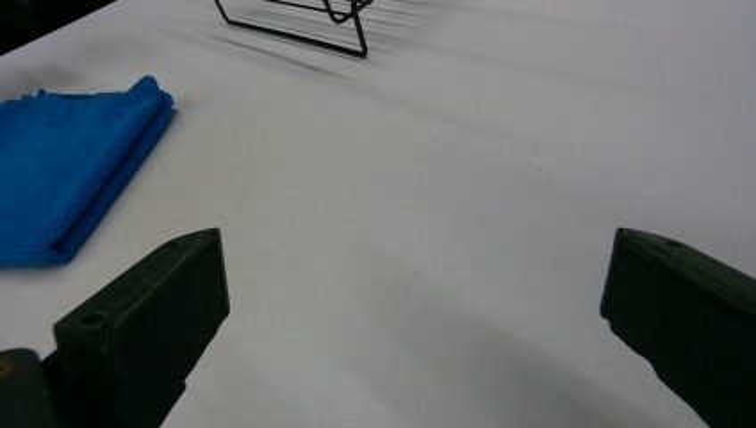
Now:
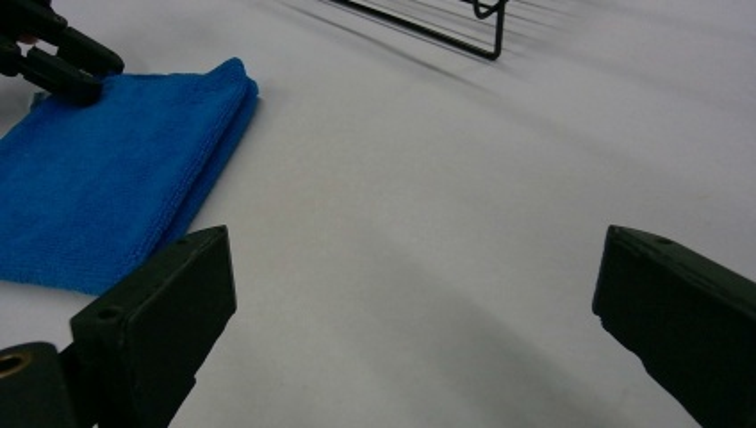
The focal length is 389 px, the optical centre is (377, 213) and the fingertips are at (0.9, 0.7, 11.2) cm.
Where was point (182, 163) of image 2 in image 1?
[99, 158]
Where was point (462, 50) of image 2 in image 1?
[338, 52]
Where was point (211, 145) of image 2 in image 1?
[126, 144]
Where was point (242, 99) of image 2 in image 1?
[156, 109]
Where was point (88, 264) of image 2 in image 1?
[14, 241]
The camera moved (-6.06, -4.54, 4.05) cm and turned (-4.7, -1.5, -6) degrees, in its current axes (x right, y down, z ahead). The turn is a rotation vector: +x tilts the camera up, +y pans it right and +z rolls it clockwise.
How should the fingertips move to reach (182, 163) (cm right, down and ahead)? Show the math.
Match in image 1: (99, 158)
Lens distortion: small
With the camera's turn undone = (99, 158) rotated by (4.7, 1.5, 6) degrees = (118, 98)
Parallax in y = 98 - 163 = -65 px
Pixels from centre = 98 - 213 = -115 px
Depth = (focal length * move down - pixels from centre * move ahead) / parallax = (389 * (-4.54) - (-115) * 4.05) / (-65) = (-1766.06 - (-465.75)) / (-65) = -1300.31 / (-65) = 20.0 cm
Right of the camera = (x - centre x) * depth / focal length = (182 - 377) * 20.0 / 389 = -10.0 cm
Down from the camera = (y - centre y) * depth / focal length = (163 - 213) * 20.0 / 389 = -2.6 cm
From the fingertips = (right, down, depth) - fingertips = (-10.0, -2.6, 20.0) - (0.9, 0.7, 11.2) = (-10.9, -3.3, 8.8) cm
Is that point where the fingertips would close? no
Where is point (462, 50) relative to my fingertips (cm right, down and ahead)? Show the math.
Match in image 1: (338, 52)
Lens distortion: small
With the camera's turn undone = (338, 52) rotated by (4.7, 1.5, 6) degrees = (366, 11)
Parallax in x = 366 - 462 = -96 px
Pixels from centre = 366 - 377 = -11 px
Depth = (focal length * move right - pixels from centre * move ahead) / parallax = (389 * (-6.06) - (-11) * 4.05) / (-96) = (-2357.34 - (-44.55)) / (-96) = -2312.79 / (-96) = 24.1 cm
Right of the camera = (x - centre x) * depth / focal length = (462 - 377) * 24.1 / 389 = 5.3 cm
Down from the camera = (y - centre y) * depth / focal length = (50 - 213) * 24.1 / 389 = -10.1 cm
From the fingertips = (right, down, depth) - fingertips = (5.3, -10.1, 24.1) - (0.9, 0.7, 11.2) = (4.4, -10.8, 12.9) cm
Is that point where the fingertips would close? no
